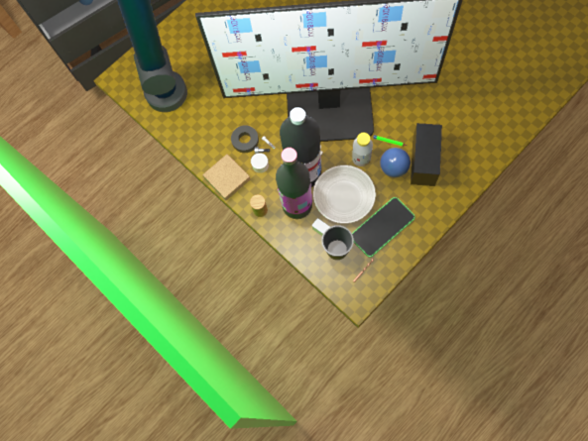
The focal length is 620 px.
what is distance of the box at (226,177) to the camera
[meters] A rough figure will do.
1.5 m.
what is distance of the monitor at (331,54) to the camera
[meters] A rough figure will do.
1.4 m.
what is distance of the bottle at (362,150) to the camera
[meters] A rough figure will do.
1.5 m.
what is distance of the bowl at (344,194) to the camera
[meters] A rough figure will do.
1.5 m.
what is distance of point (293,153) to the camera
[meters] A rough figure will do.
1.3 m.
